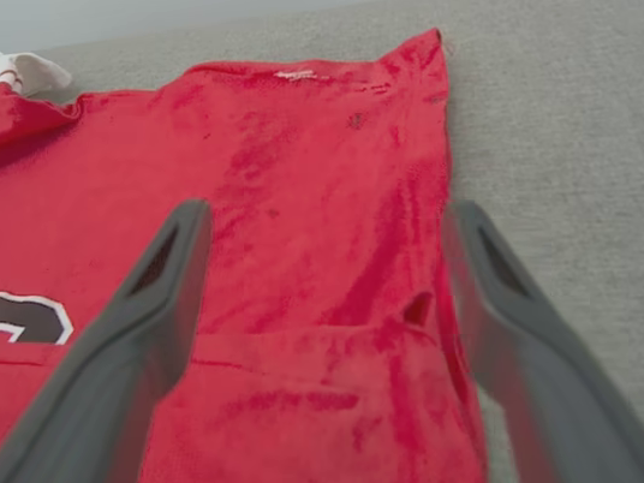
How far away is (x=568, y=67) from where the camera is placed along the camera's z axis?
26.3 cm

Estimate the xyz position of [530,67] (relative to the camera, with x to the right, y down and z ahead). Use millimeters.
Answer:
(98, -82, 269)

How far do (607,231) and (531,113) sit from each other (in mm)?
70

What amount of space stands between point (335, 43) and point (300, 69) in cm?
6.2

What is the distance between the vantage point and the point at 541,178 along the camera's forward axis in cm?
21.9

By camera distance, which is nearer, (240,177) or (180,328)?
(180,328)

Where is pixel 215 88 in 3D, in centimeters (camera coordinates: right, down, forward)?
(-5.2, -7.6, 28.2)

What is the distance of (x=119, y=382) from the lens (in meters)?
0.07

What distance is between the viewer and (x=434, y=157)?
21.6 cm

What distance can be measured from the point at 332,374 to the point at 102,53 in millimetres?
314

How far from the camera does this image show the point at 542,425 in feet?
0.23

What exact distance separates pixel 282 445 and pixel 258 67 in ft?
0.60

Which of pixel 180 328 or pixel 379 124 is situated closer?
pixel 180 328

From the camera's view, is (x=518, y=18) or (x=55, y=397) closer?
(x=55, y=397)

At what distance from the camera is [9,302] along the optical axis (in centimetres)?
22.8

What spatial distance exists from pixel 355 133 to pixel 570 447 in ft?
0.65

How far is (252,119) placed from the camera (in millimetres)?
266

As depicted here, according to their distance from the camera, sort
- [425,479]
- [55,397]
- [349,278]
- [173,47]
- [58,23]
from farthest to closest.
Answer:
[58,23], [173,47], [349,278], [425,479], [55,397]

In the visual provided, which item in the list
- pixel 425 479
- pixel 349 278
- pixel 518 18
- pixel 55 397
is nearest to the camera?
pixel 55 397

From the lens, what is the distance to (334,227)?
218mm

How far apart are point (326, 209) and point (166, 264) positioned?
0.14 m

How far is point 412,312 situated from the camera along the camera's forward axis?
0.600 ft

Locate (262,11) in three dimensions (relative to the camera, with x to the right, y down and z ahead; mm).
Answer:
(-61, -235, 576)
